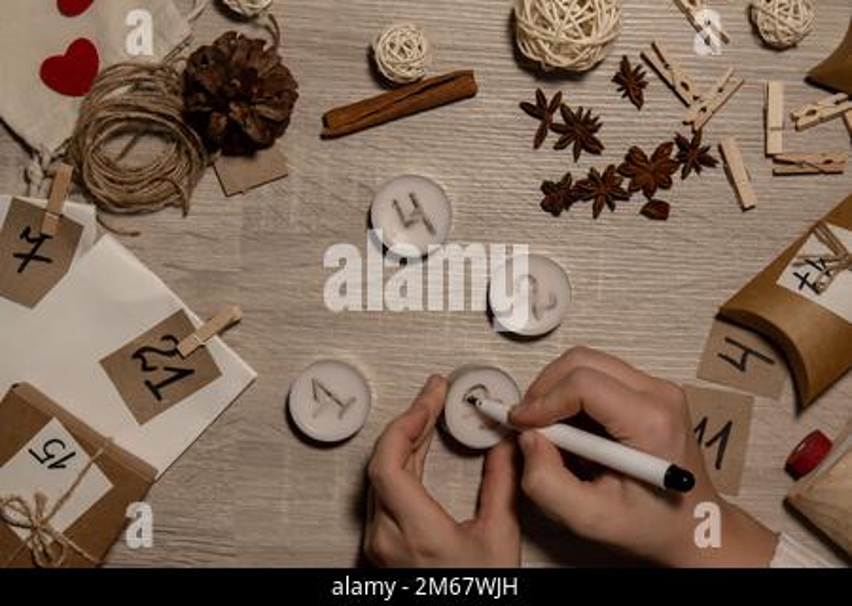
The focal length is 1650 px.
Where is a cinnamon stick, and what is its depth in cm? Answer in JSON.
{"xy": [400, 103], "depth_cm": 81.2}
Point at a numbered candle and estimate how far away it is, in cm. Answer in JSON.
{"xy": [468, 413], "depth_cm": 80.4}
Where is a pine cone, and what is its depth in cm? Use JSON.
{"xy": [239, 95], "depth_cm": 78.2}
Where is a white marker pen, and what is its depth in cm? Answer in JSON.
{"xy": [601, 451], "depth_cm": 73.7}
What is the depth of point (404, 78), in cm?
80.9
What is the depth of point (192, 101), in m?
0.789
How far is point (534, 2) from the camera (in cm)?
79.7
